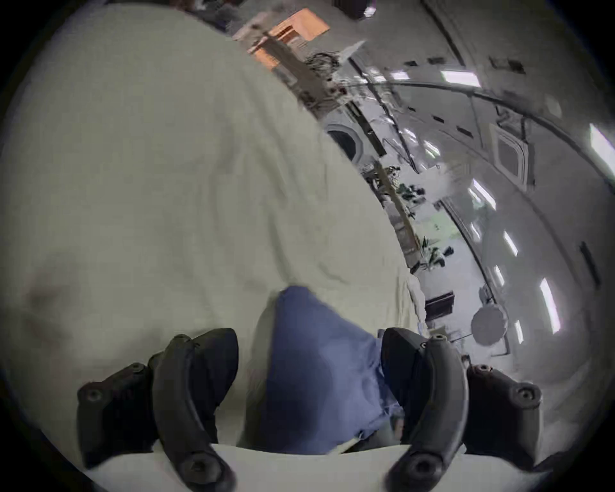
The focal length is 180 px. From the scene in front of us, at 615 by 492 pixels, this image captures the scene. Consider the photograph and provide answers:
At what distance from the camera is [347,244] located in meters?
0.333

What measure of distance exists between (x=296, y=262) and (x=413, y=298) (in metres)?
0.847

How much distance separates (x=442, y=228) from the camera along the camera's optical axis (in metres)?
4.455

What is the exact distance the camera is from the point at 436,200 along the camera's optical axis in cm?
601.2

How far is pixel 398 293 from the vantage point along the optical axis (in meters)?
0.575

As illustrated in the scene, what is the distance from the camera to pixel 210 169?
0.139 m

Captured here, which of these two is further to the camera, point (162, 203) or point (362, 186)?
point (362, 186)

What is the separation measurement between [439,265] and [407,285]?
378.5cm

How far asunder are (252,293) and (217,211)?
0.070 m

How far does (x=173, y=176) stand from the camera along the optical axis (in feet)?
0.352

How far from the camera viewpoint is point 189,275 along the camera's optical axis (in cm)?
10.1

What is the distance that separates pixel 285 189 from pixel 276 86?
57.4 cm

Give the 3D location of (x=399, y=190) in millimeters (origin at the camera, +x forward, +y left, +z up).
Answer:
(4792, -2699, 1646)

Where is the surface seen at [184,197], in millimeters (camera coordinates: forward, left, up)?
(111, 90, 36)

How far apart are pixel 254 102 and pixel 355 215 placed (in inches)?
14.13

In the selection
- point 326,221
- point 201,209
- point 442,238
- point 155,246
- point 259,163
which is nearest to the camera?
point 155,246

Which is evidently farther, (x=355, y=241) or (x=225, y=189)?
(x=355, y=241)

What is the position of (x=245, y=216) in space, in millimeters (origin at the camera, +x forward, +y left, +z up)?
(154, 56, 27)

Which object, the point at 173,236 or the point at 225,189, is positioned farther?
the point at 225,189

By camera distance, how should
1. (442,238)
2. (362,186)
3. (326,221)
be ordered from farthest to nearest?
(442,238) > (362,186) > (326,221)

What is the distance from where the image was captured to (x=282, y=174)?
0.772 ft

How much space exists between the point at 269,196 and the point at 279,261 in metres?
0.075

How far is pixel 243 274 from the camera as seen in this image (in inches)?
5.22
